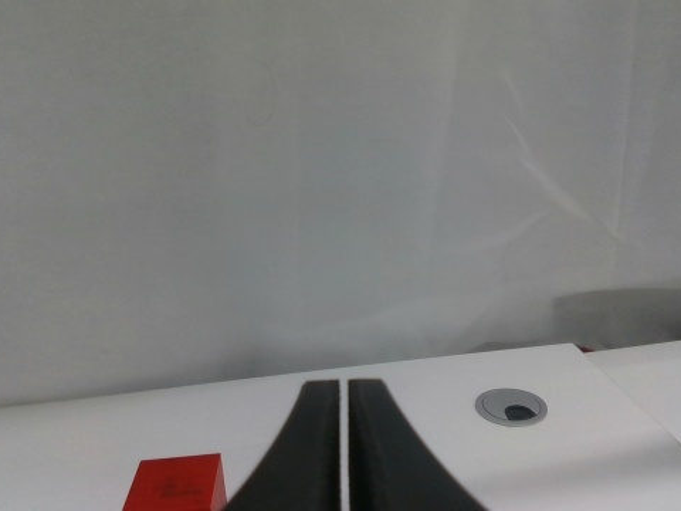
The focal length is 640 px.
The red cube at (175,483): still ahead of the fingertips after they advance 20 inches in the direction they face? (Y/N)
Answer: N
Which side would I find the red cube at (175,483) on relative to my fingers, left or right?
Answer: Looks like left.
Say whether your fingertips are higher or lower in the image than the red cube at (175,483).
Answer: In the image, the fingertips appear higher than the red cube at (175,483).
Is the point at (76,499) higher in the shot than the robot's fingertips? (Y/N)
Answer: N.
